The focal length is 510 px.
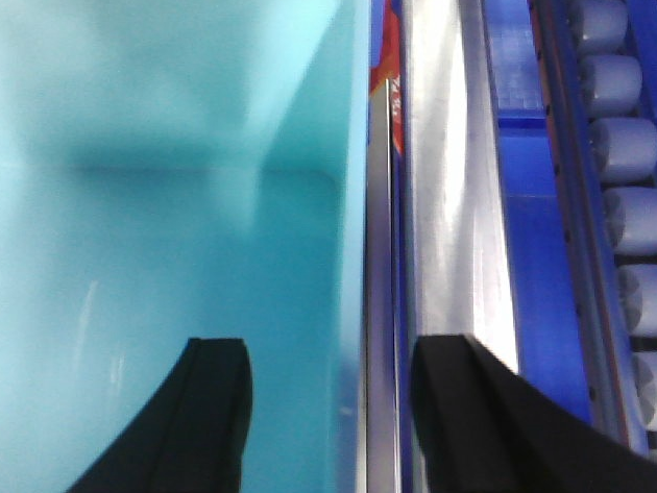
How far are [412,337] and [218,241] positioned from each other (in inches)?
3.45

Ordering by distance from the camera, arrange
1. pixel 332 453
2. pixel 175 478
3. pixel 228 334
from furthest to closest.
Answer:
pixel 228 334
pixel 332 453
pixel 175 478

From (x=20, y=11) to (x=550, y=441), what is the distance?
0.746 feet

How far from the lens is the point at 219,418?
0.283ft

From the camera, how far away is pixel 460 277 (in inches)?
7.53

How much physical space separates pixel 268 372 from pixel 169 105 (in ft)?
0.412

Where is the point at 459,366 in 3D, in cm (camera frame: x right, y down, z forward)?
(2.5, 2.3, 10.1)

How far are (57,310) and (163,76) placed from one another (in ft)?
0.331

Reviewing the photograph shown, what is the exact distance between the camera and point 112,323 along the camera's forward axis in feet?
0.666

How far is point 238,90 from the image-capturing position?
20.1 centimetres

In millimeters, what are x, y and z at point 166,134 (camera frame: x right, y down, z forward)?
(-68, -47, 217)

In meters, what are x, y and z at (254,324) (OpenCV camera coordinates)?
(-0.029, 0.031, 0.204)

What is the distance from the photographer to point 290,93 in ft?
0.693

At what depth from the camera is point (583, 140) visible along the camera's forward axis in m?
0.250

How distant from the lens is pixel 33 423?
0.200 meters

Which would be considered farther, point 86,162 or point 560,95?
point 560,95

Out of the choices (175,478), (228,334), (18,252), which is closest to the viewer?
(175,478)

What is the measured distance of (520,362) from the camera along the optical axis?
19.5cm

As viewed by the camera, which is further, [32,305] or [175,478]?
[32,305]

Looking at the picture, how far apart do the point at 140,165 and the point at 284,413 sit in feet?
0.422

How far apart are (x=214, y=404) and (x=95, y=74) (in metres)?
0.161

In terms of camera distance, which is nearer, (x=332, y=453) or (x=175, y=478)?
(x=175, y=478)

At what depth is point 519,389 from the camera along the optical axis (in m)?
0.090
